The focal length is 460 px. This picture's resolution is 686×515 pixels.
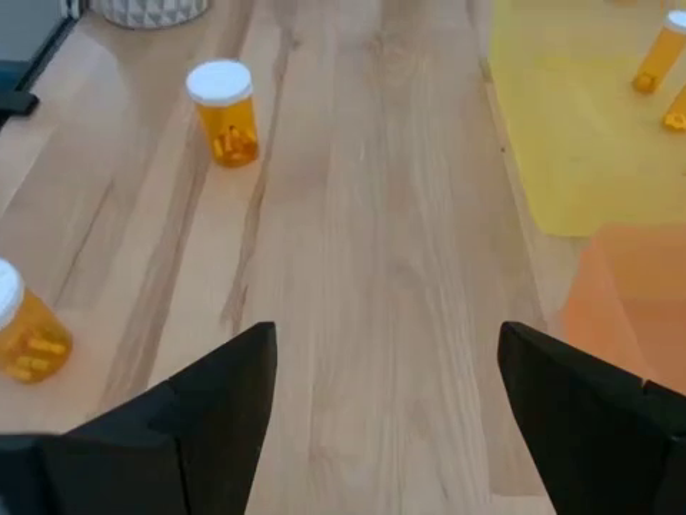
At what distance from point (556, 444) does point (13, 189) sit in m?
0.400

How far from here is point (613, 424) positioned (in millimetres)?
67

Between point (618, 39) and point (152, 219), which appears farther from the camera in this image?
point (618, 39)

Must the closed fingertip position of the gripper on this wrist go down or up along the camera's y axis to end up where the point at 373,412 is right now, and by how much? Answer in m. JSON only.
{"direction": "down", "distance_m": 0.066}

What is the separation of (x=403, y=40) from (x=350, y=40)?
5.4 centimetres

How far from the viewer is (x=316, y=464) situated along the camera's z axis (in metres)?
0.238

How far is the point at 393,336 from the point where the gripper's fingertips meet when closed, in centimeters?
17.5

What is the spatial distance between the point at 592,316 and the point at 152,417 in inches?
9.74

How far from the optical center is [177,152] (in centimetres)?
37.2

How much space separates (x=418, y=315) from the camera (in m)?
0.289

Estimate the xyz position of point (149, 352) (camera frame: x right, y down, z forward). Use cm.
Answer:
(-11.4, 5.6, 27.2)

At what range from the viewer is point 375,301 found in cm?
29.5

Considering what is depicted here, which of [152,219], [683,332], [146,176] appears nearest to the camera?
[683,332]

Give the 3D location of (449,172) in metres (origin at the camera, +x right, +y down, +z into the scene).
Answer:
(0.083, -0.066, 0.362)

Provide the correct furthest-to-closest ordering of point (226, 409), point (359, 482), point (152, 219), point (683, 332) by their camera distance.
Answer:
point (152, 219), point (683, 332), point (359, 482), point (226, 409)

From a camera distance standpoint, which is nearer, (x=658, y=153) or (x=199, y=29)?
(x=658, y=153)

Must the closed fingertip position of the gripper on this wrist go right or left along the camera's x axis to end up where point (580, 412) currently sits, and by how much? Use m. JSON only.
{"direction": "right", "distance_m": 0.028}

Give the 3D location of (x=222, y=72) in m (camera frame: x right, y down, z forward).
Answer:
(-0.085, -0.130, 0.324)

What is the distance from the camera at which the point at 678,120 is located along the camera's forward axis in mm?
390

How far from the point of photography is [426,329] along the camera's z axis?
283 millimetres

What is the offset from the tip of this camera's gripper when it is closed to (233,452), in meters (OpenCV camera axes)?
(-0.029, 0.014, -0.032)

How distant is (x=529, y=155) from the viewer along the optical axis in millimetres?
352

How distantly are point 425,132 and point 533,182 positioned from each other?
3.94 inches

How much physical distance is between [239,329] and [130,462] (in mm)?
238

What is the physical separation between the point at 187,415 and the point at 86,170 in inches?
14.08

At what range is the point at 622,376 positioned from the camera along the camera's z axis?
2.96 inches

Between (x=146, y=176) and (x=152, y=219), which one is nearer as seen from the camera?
(x=152, y=219)
